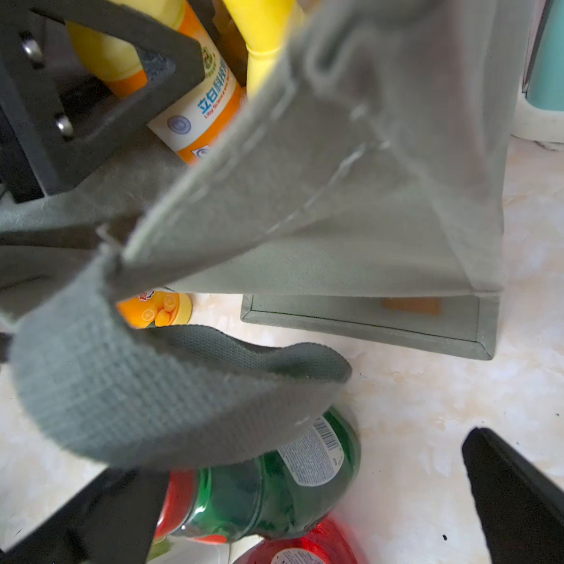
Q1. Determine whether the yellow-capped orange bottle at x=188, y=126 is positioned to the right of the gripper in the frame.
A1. No

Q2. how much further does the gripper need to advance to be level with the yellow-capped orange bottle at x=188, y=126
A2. ~12.2 cm

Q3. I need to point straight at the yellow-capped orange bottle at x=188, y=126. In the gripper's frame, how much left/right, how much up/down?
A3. 7.1 cm to the left, 7.7 cm up

